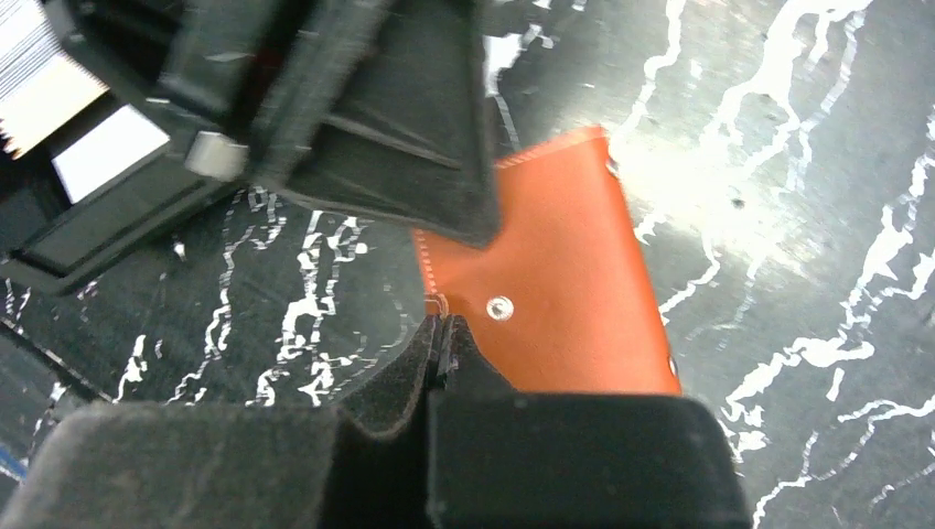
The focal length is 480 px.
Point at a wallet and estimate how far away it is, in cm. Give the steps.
Pixel: (550, 291)
Opposite edges: (454, 314), (641, 257)
Size in the image = √((641 − 454)² + (314 − 257)²) = 195 px
True size ≈ 7.1 cm
Distance from the camera = focal length × true size / size in the image = 480 × 7.1 / 195 = 17.5 cm
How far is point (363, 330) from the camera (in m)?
0.21
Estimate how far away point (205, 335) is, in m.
0.23
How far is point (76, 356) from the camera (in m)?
0.26
